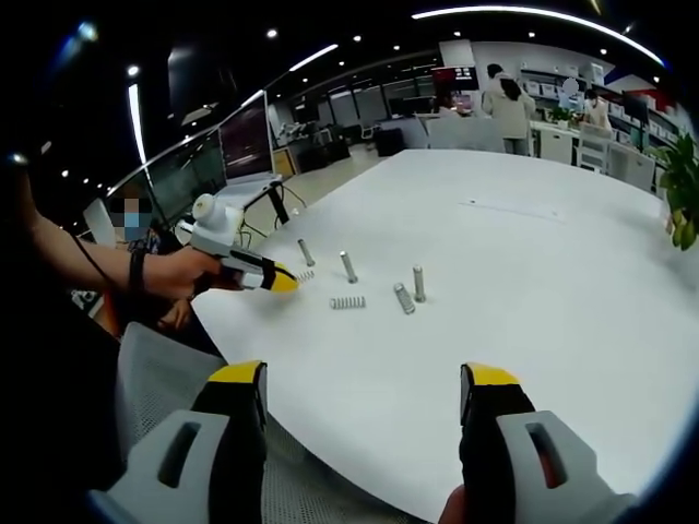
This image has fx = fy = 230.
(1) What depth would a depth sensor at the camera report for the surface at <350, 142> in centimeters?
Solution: 502.1
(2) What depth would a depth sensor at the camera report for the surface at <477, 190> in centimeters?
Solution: 55.2
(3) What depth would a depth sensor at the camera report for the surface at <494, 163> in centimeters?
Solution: 72.0
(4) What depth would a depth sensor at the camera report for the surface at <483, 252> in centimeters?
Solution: 36.0
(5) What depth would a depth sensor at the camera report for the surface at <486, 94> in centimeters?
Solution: 157.9
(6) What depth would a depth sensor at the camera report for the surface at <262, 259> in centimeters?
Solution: 34.9
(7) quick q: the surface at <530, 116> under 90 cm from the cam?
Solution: Nope
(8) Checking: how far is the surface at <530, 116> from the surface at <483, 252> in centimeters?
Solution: 255.4
